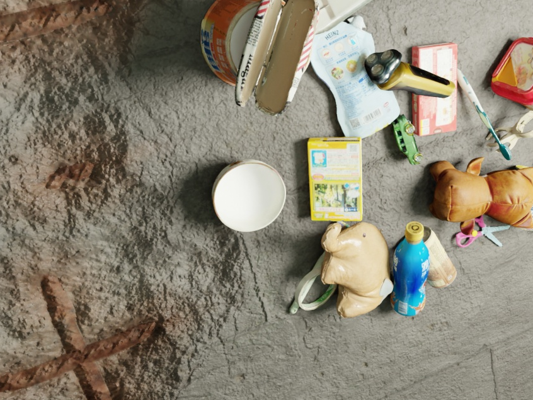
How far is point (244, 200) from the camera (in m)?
0.87
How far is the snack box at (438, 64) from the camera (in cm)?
99.2
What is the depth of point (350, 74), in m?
0.91
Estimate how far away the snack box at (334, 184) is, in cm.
95.4
